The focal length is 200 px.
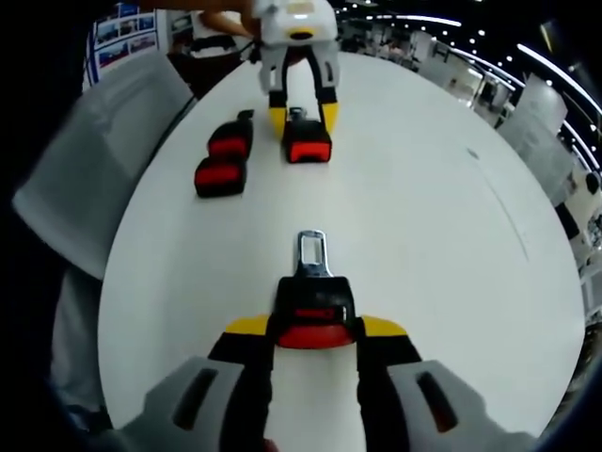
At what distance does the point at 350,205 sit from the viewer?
189 millimetres

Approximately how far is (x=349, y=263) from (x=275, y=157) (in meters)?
0.149

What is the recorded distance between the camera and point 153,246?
151 mm

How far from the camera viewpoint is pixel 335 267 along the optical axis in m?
0.154

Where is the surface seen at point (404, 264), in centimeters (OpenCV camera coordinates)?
(8.5, 2.9, 15.8)

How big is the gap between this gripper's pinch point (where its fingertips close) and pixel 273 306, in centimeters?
3.1

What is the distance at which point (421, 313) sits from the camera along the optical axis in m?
0.134

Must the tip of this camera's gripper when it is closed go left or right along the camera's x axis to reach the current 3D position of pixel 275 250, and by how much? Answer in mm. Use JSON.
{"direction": "left", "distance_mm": 30}

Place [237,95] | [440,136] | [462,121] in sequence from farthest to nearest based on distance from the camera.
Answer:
[462,121] > [237,95] > [440,136]

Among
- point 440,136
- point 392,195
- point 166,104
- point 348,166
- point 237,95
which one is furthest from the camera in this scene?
point 237,95

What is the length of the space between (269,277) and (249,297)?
0.071 feet

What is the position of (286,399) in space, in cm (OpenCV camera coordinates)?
(-1.4, 11.4, 9.8)

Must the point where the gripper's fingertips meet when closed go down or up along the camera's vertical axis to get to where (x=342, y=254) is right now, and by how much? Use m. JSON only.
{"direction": "up", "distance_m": 0.042}

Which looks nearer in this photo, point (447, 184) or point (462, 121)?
point (447, 184)

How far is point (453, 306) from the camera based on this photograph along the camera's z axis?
0.136 m

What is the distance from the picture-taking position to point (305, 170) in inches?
8.34

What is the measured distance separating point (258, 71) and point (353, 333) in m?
0.762

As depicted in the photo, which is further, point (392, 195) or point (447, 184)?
point (447, 184)

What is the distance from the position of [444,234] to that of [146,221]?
324 mm

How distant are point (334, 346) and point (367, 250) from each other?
87 mm

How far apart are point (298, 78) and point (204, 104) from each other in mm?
273

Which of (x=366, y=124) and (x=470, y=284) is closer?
(x=470, y=284)

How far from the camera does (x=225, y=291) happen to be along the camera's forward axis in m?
0.137

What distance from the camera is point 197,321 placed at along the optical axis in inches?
4.80

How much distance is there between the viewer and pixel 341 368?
0.368ft

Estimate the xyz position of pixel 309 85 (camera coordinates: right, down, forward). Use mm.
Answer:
(6, -364, 402)

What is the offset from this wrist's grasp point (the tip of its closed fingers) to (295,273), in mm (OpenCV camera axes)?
(-12, -31, 16)
